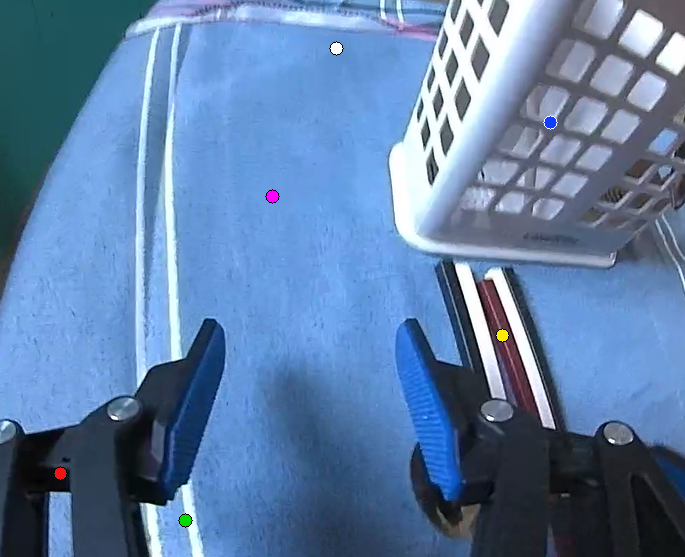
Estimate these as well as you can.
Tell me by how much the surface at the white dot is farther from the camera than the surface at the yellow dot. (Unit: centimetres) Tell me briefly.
Close to 6.8 centimeters.

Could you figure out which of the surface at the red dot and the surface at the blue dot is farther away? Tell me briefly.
Probably the surface at the blue dot.

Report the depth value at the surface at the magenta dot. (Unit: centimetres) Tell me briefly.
I'd say 17.9 centimeters.

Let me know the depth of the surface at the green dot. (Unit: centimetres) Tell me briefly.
I'd say 11.2 centimeters.

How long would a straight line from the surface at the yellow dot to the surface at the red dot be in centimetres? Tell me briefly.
Somewhere around 16.0 centimeters.

